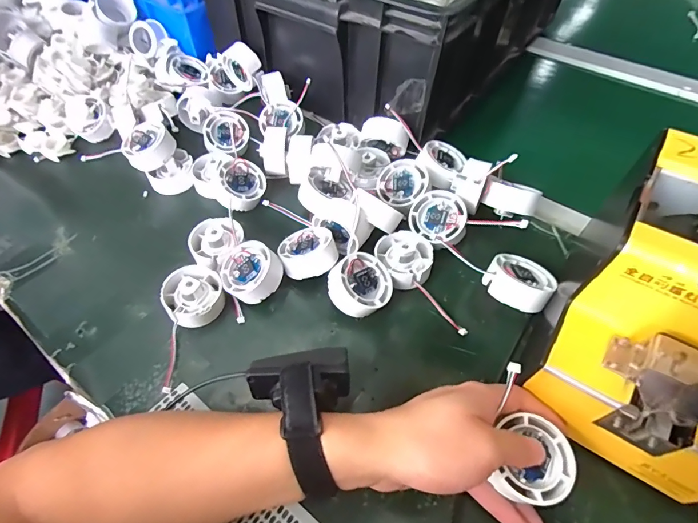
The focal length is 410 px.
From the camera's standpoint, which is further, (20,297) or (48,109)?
(48,109)

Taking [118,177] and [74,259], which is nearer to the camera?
[74,259]

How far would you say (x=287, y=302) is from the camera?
15.28 inches

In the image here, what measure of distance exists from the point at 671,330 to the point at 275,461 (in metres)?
0.257

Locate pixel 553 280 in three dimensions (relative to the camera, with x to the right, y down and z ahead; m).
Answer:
(0.176, 0.016, 0.376)

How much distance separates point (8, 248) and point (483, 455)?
49.5cm

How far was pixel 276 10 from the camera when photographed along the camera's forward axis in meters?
0.450

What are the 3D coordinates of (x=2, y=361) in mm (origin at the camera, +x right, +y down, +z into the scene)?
(-627, 182, 681)

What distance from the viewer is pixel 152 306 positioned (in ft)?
1.247

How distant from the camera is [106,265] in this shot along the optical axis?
1.314 feet

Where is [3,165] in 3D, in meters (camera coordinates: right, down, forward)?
(-0.463, -0.129, 0.504)

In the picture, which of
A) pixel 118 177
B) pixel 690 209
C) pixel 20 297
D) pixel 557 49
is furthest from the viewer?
pixel 557 49

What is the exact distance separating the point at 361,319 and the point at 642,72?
569 millimetres

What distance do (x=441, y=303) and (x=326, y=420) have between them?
172mm

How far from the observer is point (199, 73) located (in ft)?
1.838

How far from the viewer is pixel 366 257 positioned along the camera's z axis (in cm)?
37.8

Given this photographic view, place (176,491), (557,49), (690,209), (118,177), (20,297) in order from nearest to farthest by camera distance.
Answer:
1. (176,491)
2. (690,209)
3. (20,297)
4. (118,177)
5. (557,49)

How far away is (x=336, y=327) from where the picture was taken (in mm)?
372

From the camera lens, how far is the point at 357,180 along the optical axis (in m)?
0.451

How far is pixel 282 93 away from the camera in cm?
51.7

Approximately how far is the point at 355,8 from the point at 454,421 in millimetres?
396

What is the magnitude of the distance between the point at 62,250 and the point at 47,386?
2.205 ft
